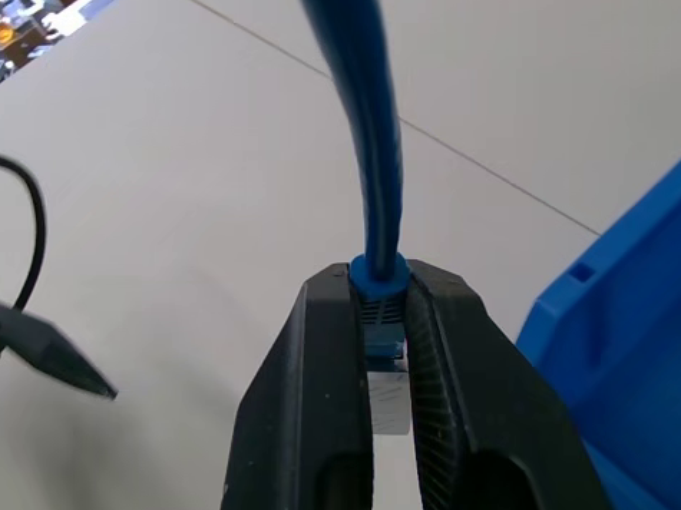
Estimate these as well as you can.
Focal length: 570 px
> nearer the camera? the surface at (561,195) or the surface at (442,302)
the surface at (442,302)
> Camera-to-surface at (608,161) range?
approx. 31.7 centimetres
> So how far is the surface at (618,421) from the surface at (546,202)?
approx. 12.7 centimetres
> How much deeper does the surface at (278,62) sit in the image than the surface at (546,202)?
approx. 15.9 centimetres
> How far apart are the surface at (546,185) and the surface at (278,62) in real space, point to point?
approx. 26.0 centimetres
> Depth to the surface at (618,421), please.
approx. 23.1 centimetres
> From the viewpoint of this shot, is the surface at (546,185) under 20 centimetres away? (Y/N)
N
> How far apart, point to point, are the surface at (608,161) and the surface at (442,302)?
approx. 28.0 centimetres
